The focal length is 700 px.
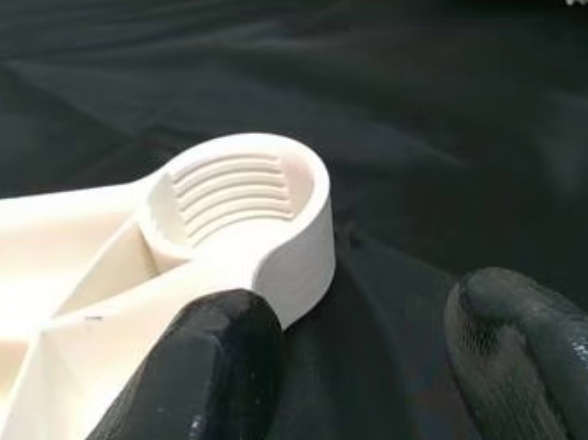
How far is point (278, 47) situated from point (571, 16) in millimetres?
127

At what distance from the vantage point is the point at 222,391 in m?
0.070

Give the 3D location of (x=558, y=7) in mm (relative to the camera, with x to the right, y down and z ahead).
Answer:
(116, -93, 307)

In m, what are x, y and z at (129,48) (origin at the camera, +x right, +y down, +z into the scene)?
(-0.078, -0.082, 0.336)

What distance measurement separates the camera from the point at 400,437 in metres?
0.169

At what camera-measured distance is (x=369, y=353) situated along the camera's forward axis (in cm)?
18.7

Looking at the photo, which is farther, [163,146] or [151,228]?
[163,146]

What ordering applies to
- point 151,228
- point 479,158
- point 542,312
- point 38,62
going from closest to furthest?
point 542,312 → point 151,228 → point 479,158 → point 38,62

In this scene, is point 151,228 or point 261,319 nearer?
point 261,319

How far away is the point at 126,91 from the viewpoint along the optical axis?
12.06 inches

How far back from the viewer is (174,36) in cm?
33.8

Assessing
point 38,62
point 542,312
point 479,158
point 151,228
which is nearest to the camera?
point 542,312

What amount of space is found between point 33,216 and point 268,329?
0.119 metres

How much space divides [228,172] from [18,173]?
0.121m

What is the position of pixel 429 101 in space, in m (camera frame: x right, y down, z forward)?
(0.052, -0.045, 0.268)

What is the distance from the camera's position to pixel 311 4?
343 mm

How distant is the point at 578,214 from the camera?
0.698 feet

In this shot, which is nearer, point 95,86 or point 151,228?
point 151,228

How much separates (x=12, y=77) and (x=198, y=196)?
189 millimetres

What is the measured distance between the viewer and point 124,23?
361mm

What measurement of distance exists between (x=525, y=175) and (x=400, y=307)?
0.068 m

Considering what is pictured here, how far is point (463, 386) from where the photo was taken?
0.320 ft

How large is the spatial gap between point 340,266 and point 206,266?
0.064m
